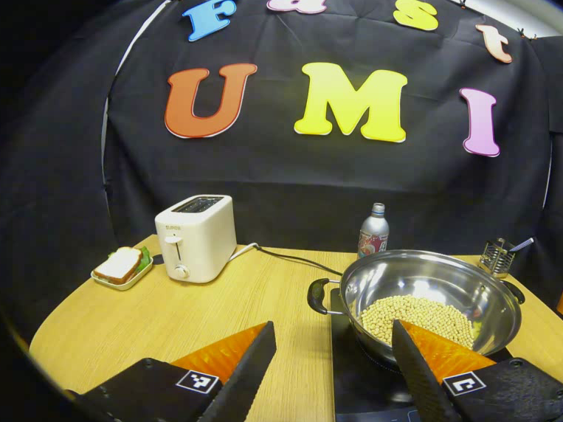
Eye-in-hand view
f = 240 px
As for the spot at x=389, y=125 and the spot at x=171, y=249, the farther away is the spot at x=389, y=125.
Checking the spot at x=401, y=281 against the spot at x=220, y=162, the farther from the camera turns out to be the spot at x=220, y=162.
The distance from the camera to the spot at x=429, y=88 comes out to 0.56m.
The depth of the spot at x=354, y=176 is 0.68m.
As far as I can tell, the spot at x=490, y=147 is 0.54m from the camera.
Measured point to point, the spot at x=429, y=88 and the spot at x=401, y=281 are 0.70m apart.
